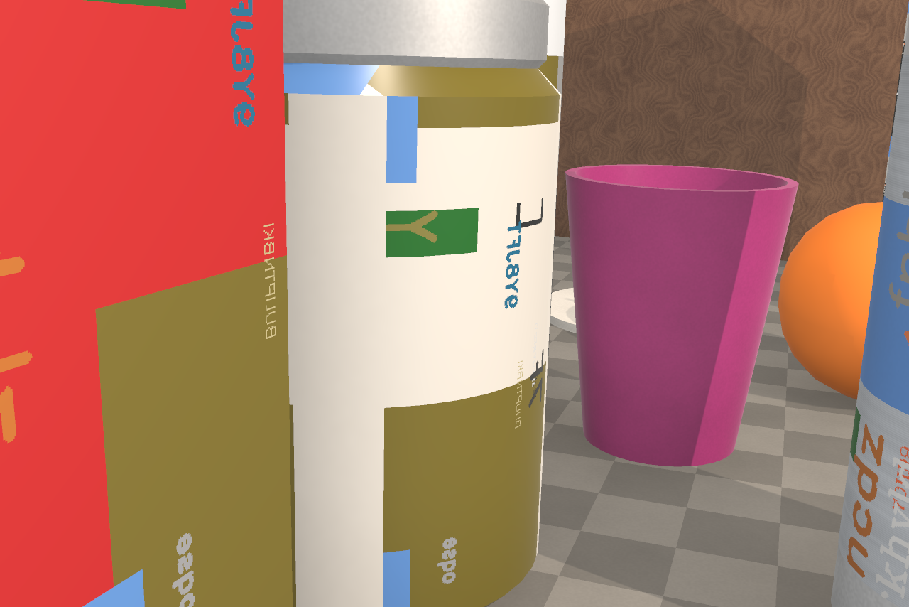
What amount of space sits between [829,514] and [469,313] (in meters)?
0.142

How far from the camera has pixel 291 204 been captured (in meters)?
0.178

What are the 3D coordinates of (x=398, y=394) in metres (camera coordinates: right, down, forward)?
(-0.011, 0.018, 0.187)

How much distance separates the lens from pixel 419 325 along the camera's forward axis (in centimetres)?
18.5

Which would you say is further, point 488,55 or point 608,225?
point 608,225

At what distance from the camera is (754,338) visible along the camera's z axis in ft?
0.971

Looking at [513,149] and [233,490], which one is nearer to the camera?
[233,490]

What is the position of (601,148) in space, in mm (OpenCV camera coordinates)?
(102, -107, 669)

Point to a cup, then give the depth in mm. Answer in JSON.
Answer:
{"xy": [671, 303], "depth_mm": 282}

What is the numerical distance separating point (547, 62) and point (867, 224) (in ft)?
0.432

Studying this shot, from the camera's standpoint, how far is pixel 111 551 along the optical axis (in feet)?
0.397

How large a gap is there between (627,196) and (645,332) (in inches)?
1.63

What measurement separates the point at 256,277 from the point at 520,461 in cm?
8.9

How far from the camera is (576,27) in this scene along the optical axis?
659mm

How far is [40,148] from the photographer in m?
0.104

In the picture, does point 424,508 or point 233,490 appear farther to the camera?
point 424,508

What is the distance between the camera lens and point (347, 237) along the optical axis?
17.8 cm

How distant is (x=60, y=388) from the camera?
0.110 meters
